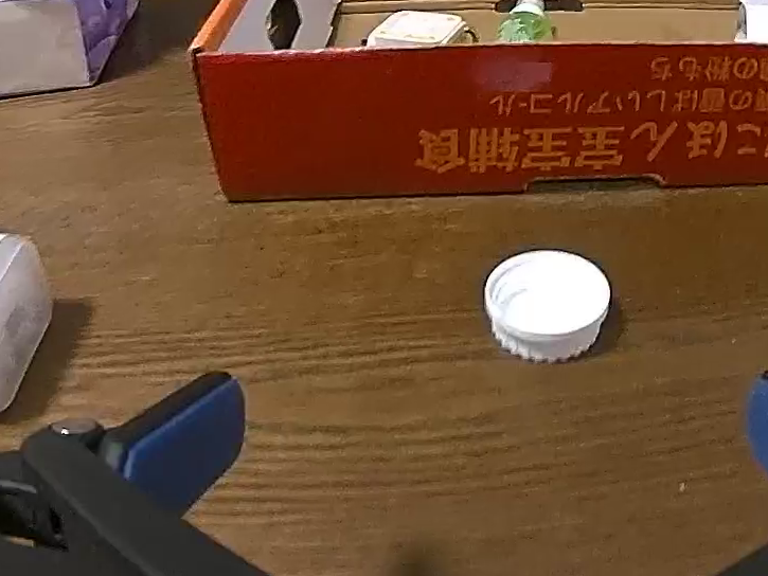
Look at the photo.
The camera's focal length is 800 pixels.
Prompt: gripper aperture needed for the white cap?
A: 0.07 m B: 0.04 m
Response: B

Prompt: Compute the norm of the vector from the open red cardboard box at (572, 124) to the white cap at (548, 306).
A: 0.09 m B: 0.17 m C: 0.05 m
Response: A

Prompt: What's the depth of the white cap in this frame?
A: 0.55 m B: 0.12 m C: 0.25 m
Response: C

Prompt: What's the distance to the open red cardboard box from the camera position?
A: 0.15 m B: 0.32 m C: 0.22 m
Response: B

